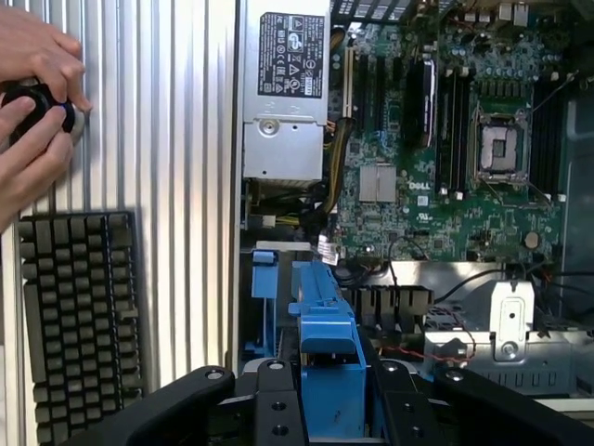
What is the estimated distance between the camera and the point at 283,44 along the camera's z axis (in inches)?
11.15

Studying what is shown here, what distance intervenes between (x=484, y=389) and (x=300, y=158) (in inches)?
8.84

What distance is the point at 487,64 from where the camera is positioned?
17.65 inches

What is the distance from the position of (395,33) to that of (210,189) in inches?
11.61

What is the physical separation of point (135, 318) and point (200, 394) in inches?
15.17

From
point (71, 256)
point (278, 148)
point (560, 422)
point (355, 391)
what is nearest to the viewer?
point (560, 422)

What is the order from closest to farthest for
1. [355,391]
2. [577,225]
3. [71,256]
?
[355,391] → [71,256] → [577,225]

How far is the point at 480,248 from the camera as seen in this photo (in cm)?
46.0

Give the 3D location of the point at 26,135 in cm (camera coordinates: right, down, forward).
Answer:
(-28.0, -9.5, 37.5)

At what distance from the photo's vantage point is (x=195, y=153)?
0.451m

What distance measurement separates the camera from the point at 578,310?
43.9 cm

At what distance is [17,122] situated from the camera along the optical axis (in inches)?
14.64

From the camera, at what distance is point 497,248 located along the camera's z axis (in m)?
0.463

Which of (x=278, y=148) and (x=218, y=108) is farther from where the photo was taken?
(x=218, y=108)

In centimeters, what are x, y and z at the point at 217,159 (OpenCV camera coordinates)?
(-9.8, -8.4, 45.3)

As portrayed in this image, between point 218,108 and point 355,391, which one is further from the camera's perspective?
point 218,108

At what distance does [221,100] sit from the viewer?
450mm

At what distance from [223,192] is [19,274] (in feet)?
0.883

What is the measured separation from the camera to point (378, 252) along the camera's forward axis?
452 millimetres

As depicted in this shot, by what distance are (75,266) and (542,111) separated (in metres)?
0.594

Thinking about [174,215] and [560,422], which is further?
[174,215]

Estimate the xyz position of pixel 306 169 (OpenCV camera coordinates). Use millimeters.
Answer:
(8, -46, 292)

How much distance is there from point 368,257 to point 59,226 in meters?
0.359
